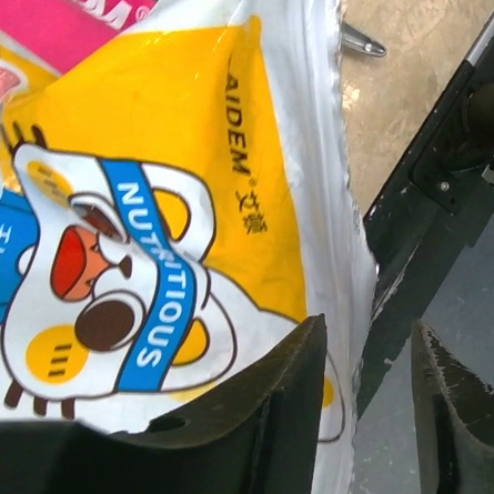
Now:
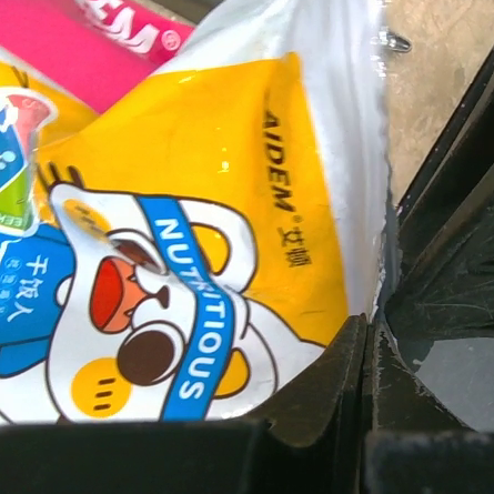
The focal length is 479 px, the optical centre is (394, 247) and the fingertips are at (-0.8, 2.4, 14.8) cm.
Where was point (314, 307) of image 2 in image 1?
[272, 275]
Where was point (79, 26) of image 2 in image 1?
out of view
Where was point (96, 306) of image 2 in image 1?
[57, 275]
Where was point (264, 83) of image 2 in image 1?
[227, 48]
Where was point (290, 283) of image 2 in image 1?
[248, 250]
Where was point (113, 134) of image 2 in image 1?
[79, 93]
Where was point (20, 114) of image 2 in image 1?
out of view
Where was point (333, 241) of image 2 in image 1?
[288, 206]
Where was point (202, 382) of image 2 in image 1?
[160, 350]
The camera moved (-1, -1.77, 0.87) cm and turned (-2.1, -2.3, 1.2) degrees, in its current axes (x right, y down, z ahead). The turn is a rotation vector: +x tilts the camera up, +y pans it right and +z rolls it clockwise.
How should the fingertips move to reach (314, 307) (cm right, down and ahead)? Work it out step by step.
Match in image 1: (272, 275)
Lens distortion: small
Corrected for the turn = (272, 275) rotated by (2.1, 2.3, -1.2) degrees = (293, 260)
Disparity in y = 260 - 307 = -47 px
Pixels from centre = 260 - 247 = 13 px
Depth = (focal length * move down - pixels from centre * move ahead) / disparity = (479 * (-1.77) - 13 * 0.87) / (-47) = (-847.83 - 11.31) / (-47) = -859.14 / (-47) = 18.3 cm
Right of the camera = (x - centre x) * depth / focal length = (314 - 394) * 18.3 / 479 = -3.1 cm
Down from the camera = (y - centre y) * depth / focal length = (307 - 247) * 18.3 / 479 = 2.3 cm
Offset = (right, down, depth) - fingertips = (-3.1, 2.3, 18.3) - (-0.8, 2.4, 14.8) = (-2.3, -0.1, 3.5) cm
Would closing now pinch that exact spot? no
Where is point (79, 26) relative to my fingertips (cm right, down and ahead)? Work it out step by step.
Match in image 1: out of view, so can't triangulate
Depth by eye: about 18.8 cm
Right of the camera: about -12.6 cm
Down from the camera: about -8.8 cm
Offset = (right, down, depth) - fingertips = (-12.6, -8.8, 18.8) - (-0.8, 2.4, 14.8) = (-11.8, -11.2, 4.0) cm
Would closing now pinch that exact spot? no
